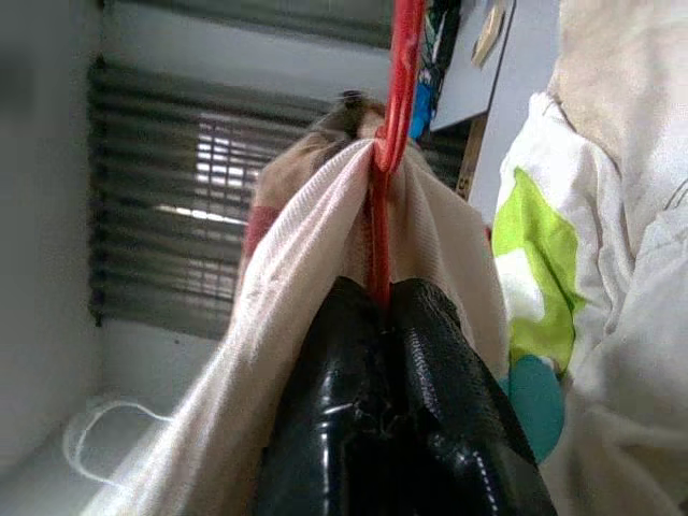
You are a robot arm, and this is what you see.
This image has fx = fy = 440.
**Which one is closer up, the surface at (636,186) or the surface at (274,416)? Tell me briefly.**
The surface at (274,416).

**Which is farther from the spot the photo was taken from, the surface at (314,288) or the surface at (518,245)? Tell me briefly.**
I think the surface at (518,245).

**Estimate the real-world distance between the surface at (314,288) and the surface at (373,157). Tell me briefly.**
They're about 0.042 meters apart.

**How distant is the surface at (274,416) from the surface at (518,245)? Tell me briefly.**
I'd say 0.290 meters.

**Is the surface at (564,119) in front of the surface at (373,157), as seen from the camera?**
No.

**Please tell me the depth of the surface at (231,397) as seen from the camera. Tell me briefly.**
I'd say 0.060 meters.

